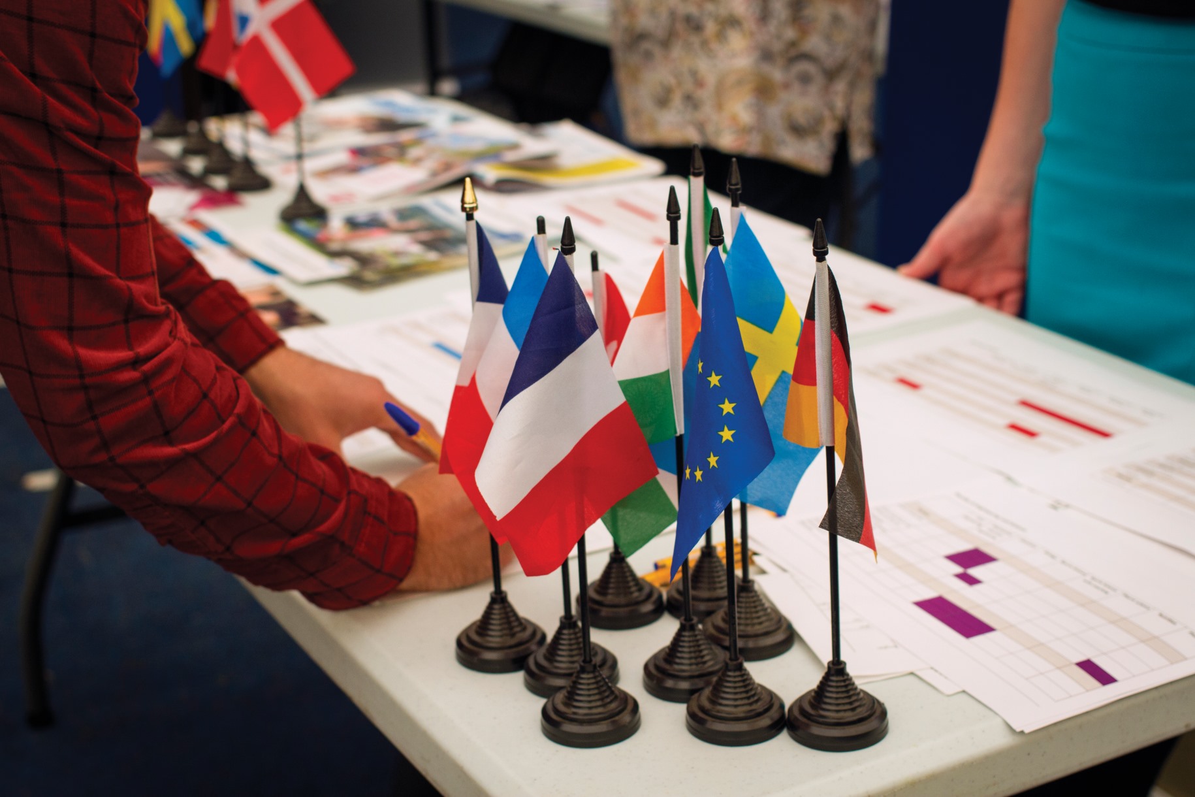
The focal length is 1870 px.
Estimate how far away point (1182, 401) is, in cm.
134.8
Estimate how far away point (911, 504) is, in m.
1.191
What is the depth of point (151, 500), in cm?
98.9
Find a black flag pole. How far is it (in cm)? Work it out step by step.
Position in the image: (732, 687)
Endpoints: (714, 214), (738, 745)
Size in the image = sqrt((738 - 714)**2 + (745 - 214)**2) = 532 px
Real size ~ 27.1 cm
Depth = focal length * real size / size in the image = 1870 * 27.1 / 532 = 95.3 cm
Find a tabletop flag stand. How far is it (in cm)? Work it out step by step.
Position in the image: (716, 494)
Endpoints: (716, 210), (734, 745)
Size in the image = sqrt((734 - 716)**2 + (745 - 210)**2) = 535 px
Real size ~ 26.5 cm
Depth = focal length * real size / size in the image = 1870 * 26.5 / 535 = 92.6 cm
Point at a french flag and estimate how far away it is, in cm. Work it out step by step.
Position in the image: (559, 434)
Endpoints: (548, 573), (562, 257)
Size in the image = sqrt((562 - 548)**2 + (573 - 257)**2) = 316 px
Real size ~ 15.8 cm
Depth = focal length * real size / size in the image = 1870 * 15.8 / 316 = 93.5 cm
